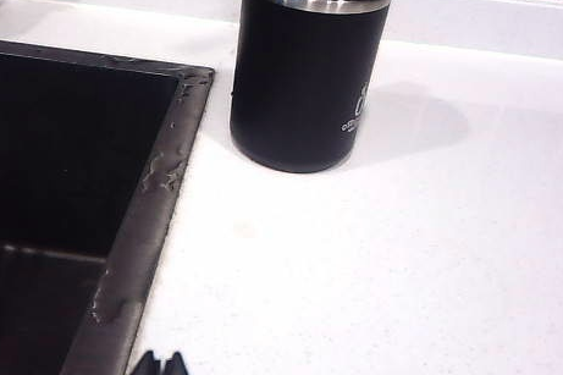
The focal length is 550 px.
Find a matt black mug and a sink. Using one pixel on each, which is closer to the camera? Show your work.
Matt black mug: pixel (310, 67), depth ≈ 30.3 cm
Sink: pixel (42, 147), depth ≈ 48.0 cm
Depths: 30.3 < 48.0
Closer to the camera: matt black mug
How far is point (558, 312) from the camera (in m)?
0.268
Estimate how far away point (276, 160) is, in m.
0.343
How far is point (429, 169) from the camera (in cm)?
36.2
